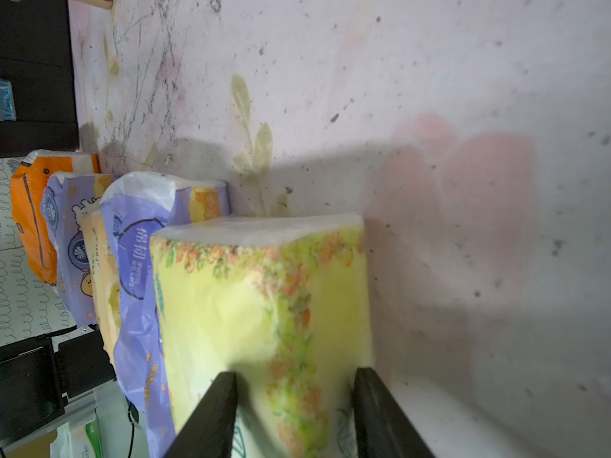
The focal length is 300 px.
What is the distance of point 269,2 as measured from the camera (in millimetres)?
126

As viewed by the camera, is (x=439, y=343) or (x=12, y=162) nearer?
(x=439, y=343)

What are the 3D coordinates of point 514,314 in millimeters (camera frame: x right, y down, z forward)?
(57, 22, 85)

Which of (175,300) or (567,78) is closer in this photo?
(567,78)

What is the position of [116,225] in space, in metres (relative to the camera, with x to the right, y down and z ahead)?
(-0.116, -0.002, 0.177)

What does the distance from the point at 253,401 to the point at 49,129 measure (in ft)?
1.580

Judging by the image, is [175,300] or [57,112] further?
[57,112]

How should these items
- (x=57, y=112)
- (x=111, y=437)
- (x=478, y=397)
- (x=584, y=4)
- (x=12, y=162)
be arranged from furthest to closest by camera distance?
(x=111, y=437), (x=12, y=162), (x=57, y=112), (x=478, y=397), (x=584, y=4)

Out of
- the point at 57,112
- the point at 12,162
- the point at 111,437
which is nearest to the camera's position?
the point at 57,112

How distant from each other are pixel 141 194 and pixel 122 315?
71mm

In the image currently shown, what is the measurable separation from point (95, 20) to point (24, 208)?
19.7 cm

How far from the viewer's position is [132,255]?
6.73 inches

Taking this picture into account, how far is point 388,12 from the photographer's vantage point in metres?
0.093

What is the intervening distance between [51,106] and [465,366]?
520 mm

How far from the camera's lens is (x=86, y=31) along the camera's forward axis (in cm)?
31.4

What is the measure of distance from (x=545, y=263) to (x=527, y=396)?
1.40 inches

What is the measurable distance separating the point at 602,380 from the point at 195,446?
9.6 centimetres

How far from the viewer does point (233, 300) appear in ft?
0.287

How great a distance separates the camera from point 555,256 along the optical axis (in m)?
0.077

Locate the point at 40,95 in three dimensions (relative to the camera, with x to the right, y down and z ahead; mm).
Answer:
(-346, -163, 363)

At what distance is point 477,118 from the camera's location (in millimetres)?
82

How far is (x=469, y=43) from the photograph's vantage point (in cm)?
8.1

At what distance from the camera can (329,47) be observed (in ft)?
0.361
